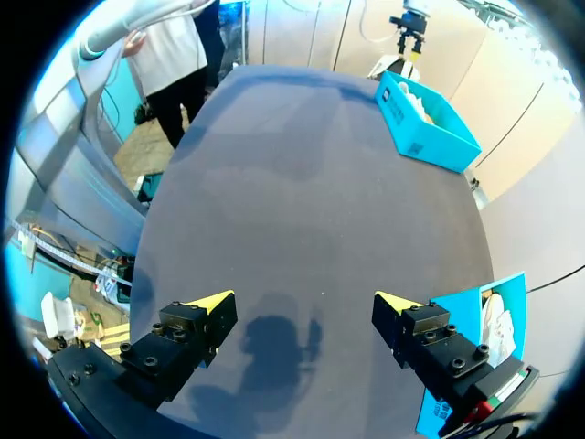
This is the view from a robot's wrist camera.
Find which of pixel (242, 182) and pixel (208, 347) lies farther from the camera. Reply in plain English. It would be pixel (242, 182).
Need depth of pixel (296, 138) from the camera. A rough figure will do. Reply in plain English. About 47 centimeters from the camera.
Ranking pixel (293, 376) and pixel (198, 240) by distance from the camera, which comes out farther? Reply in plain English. Farther: pixel (198, 240)
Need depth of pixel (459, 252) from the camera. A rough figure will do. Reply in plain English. It's 39 centimeters away.
